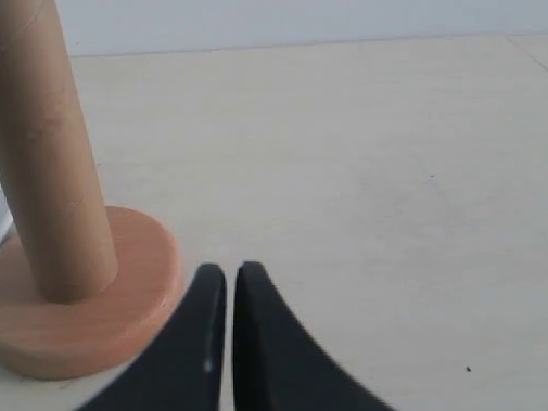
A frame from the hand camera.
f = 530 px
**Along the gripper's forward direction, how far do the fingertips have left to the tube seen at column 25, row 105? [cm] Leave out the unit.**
13.5

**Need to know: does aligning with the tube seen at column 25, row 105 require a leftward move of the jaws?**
yes

